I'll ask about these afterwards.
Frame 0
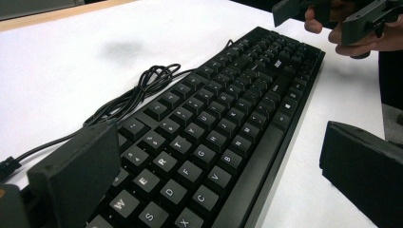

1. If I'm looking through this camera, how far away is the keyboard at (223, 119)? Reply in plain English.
Around 0.187 m.
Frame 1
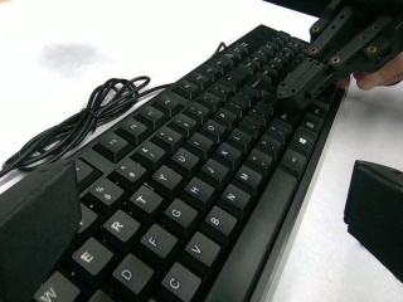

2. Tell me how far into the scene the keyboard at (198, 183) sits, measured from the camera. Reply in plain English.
Maybe 0.156 m.
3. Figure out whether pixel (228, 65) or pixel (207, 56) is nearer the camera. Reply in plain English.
Should be pixel (228, 65).
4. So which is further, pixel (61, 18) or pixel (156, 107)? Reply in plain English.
Pixel (61, 18) is more distant.
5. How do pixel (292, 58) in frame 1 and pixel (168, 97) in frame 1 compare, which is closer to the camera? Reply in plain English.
The nearer one is pixel (168, 97) in frame 1.
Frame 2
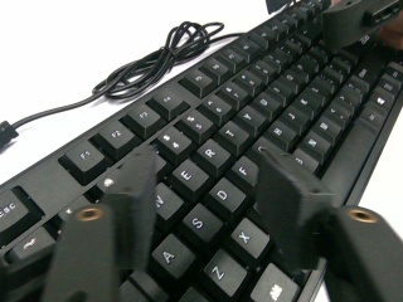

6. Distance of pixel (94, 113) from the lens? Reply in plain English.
The depth is 0.164 m.
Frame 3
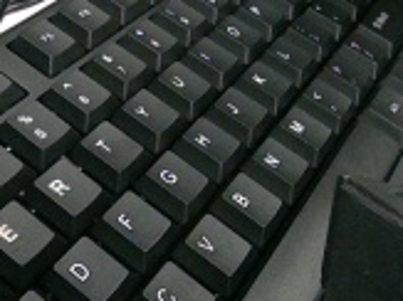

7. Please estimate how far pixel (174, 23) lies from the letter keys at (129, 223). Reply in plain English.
Around 0.084 m.
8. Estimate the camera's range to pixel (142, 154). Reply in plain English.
Roughly 0.147 m from the viewpoint.
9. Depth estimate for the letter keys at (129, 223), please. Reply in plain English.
Its depth is about 0.132 m.
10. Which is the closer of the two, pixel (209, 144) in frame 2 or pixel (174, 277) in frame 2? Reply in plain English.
Pixel (174, 277) in frame 2, it seems.
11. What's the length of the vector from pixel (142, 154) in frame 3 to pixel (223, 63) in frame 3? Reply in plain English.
It comes to 0.052 m.
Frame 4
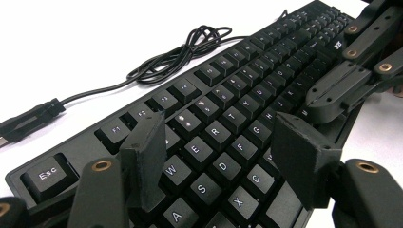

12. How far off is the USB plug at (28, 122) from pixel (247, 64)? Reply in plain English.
Just about 0.168 m.
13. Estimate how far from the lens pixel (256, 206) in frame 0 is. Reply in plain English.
About 0.139 m from the camera.
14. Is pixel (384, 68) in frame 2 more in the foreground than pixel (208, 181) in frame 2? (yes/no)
no
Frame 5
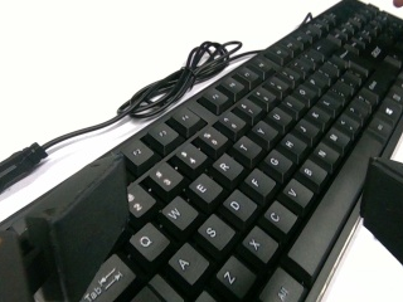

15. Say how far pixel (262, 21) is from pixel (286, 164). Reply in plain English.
Straight line: 0.219 m.
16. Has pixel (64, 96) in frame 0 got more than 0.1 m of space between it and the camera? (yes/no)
yes
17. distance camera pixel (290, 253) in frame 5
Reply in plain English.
It's roughly 0.124 m from the lens.
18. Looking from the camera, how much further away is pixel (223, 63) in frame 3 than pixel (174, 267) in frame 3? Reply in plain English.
Something like 0.055 m.
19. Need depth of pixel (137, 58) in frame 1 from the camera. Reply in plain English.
0.284 m.
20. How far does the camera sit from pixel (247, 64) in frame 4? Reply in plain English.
Roughly 0.187 m from the viewpoint.
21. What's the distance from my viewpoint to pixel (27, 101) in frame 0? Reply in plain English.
It's 0.203 m away.
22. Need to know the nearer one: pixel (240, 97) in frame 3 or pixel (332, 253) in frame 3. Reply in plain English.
It looks like pixel (332, 253) in frame 3 is nearer.
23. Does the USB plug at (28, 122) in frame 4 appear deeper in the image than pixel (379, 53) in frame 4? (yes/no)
no
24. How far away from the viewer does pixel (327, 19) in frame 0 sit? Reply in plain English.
Pixel (327, 19) in frame 0 sits about 0.258 m away.
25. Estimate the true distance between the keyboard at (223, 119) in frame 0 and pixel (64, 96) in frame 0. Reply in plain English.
Approximately 0.167 m.
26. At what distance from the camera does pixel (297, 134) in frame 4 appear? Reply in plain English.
The camera is 0.073 m from pixel (297, 134) in frame 4.
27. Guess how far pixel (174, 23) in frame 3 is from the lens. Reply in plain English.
About 0.188 m.
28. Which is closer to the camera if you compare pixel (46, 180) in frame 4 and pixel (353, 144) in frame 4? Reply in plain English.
Going with pixel (46, 180) in frame 4.
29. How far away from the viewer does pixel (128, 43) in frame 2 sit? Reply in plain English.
Maybe 0.217 m.
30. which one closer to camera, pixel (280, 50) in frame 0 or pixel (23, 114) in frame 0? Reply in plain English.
pixel (23, 114) in frame 0
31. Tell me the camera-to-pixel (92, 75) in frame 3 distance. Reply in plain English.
0.164 m from the camera.
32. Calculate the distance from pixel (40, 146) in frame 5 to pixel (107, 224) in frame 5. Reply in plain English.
Around 0.106 m, point to point.
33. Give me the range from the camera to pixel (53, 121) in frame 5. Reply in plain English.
0.187 m, roughly.
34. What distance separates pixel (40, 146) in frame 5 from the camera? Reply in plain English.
It's 0.161 m away.
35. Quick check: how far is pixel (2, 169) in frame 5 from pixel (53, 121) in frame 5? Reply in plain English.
Just about 0.047 m.
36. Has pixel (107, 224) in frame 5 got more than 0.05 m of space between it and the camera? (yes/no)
yes
